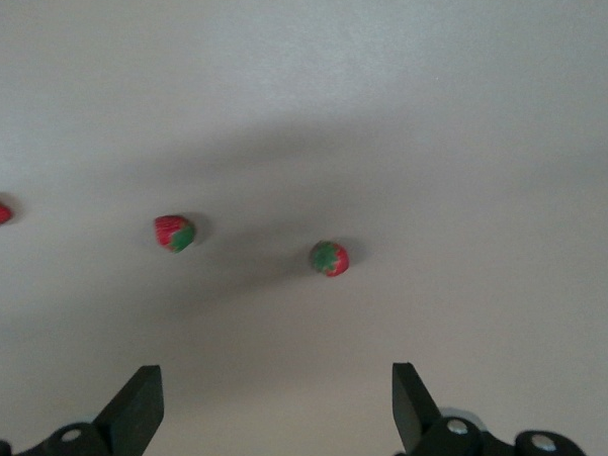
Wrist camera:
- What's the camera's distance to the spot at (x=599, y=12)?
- 31.2 cm.
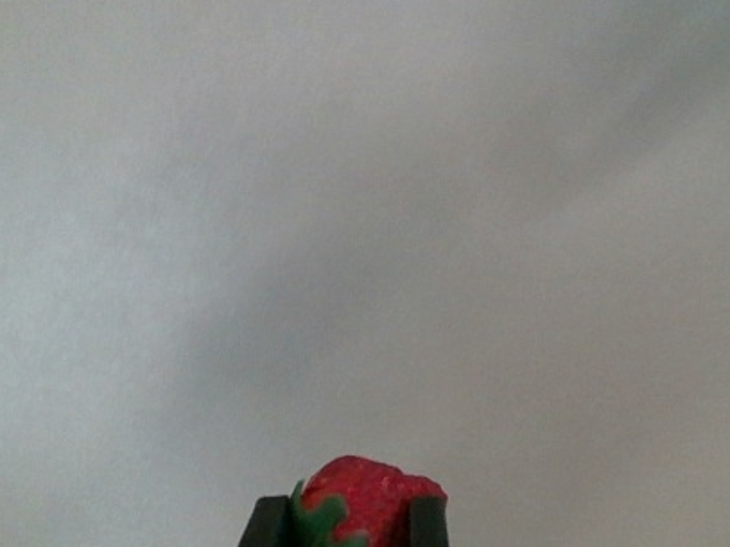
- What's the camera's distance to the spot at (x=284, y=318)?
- 29.7 cm.
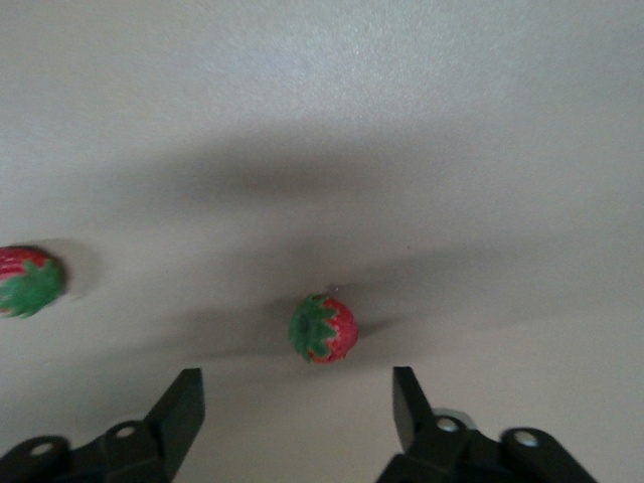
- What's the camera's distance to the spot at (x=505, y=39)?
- 16.6 cm.
